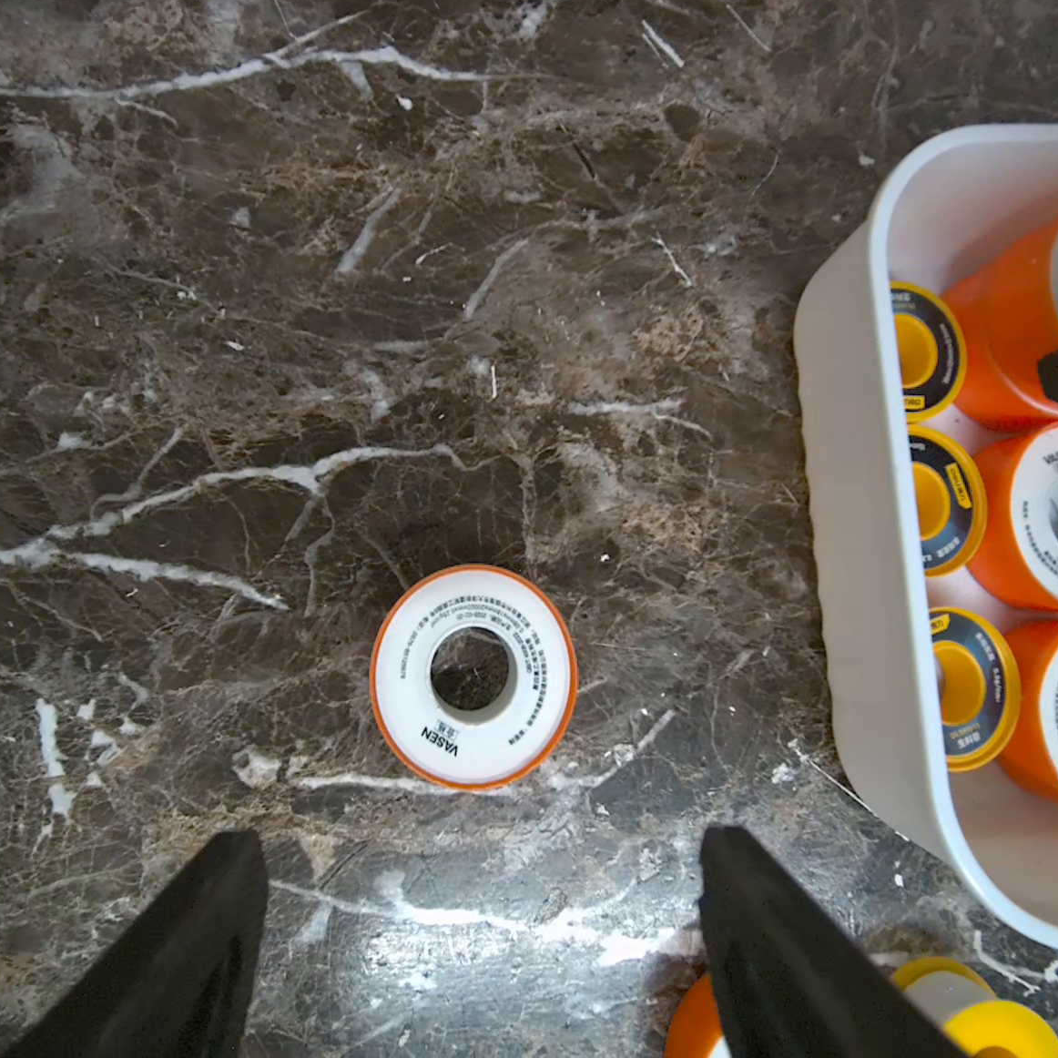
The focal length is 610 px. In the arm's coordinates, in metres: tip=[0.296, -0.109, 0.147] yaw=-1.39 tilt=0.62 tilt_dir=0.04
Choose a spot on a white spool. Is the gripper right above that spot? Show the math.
White spool: pixel (462, 748)
Going straight down, the gripper lands at: (444, 720)
Error right in the picture ≈ 0.007 m
Error up in the picture ≈ -0.008 m
Picture right, in the arm's axes = (cos(yaw), sin(yaw)) = (cos(-1.39), sin(-1.39)) = (0.180, -0.984)
Picture up, in the arm's axes = (-sin(yaw), cos(yaw)) = (0.984, 0.180)
Move = error right · picture right + error up · picture up = 0.007 · (0.180, -0.984) + (-0.008) · (0.984, 0.180) = (-0.007, -0.008) m
Target = tip + move = (0.296, -0.109) + (-0.007, -0.008) = (0.289, -0.117) m
Distance to move = √((-0.007)² + (-0.008)²) = 0.011 m
Lined up (within 0.02 m)? 0.011 < 0.02, so yes
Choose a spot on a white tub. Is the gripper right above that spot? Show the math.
White tub: pixel (1022, 176)
Going straight down, the gripper lands at: (444, 720)
Error right in the picture ≈ 0.206 m
Error up in the picture ≈ 0.179 m
Picture right, in the arm's axes = (cos(yaw), sin(yaw)) = (cos(-1.39), sin(-1.39)) = (0.180, -0.984)
Picture up, in the arm's axes = (-sin(yaw), cos(yaw)) = (0.984, 0.180)
Move = error right · picture right + error up · picture up = 0.206 · (0.180, -0.984) + 0.179 · (0.984, 0.180) = (0.213, -0.170) m
Target = tip + move = (0.296, -0.109) + (0.213, -0.170) = (0.509, -0.279) m
Distance to move = √(0.213² + (-0.170)²) = 0.273 m
Lined up (within 0.02 m)? 0.273 ≥ 0.02, so no
